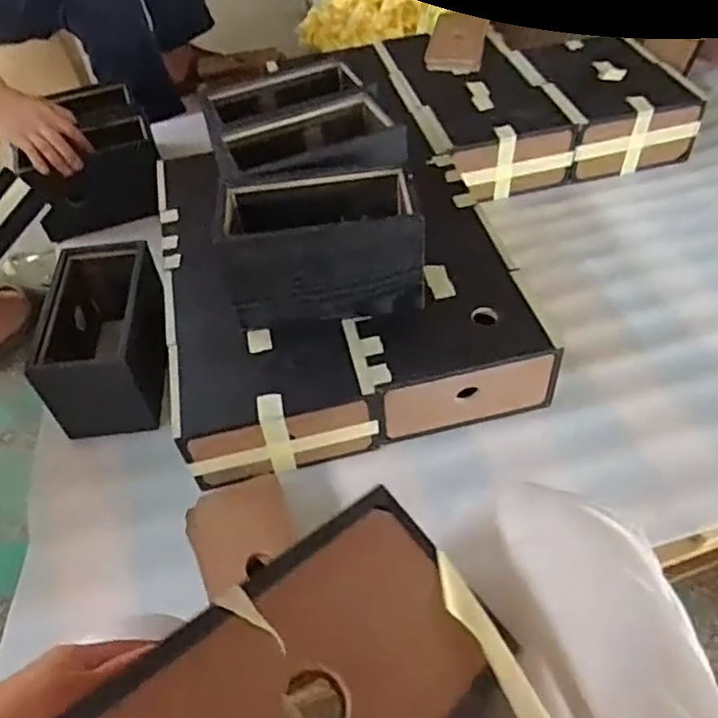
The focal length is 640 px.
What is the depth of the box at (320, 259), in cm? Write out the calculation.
Edge pixels: (216, 245), (424, 245)
Physical size: about 23.6 cm
Apparent size = 424 - 216 = 208 px
Depth = focal length * physical size / apparent size = 640 * 23.6 / 208 = 72.6 cm
